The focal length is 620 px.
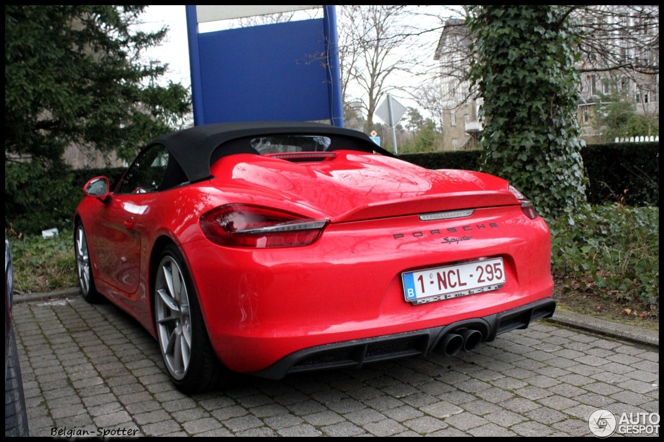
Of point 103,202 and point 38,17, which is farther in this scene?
point 38,17

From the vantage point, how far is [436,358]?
11.8ft

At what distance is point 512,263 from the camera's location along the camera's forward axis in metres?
3.12

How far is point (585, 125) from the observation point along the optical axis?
56.0 meters

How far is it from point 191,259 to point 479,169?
17.4ft

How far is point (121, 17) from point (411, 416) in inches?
451

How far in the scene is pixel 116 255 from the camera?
14.0 feet

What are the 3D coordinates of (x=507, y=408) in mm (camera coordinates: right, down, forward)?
(804, 859, 2836)

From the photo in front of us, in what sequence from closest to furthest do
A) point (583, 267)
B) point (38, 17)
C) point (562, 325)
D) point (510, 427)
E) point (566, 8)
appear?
point (510, 427)
point (562, 325)
point (583, 267)
point (566, 8)
point (38, 17)

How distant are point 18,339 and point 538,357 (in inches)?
141

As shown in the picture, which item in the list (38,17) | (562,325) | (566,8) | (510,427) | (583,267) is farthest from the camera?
(38,17)

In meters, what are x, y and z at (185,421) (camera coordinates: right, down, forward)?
(-0.67, 0.92, 2.85)

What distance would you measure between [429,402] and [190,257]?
52.4 inches

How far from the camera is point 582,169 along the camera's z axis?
6.93 metres

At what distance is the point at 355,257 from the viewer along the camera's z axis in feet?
8.93

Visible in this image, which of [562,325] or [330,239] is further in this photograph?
[562,325]

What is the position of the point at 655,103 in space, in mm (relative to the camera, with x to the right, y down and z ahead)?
(11355, -4109, 21719)

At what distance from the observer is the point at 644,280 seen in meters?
4.66

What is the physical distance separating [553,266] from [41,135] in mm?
9631

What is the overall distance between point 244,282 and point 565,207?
4880 millimetres

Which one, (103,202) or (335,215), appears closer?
(335,215)

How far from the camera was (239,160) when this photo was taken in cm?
347

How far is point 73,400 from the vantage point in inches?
125
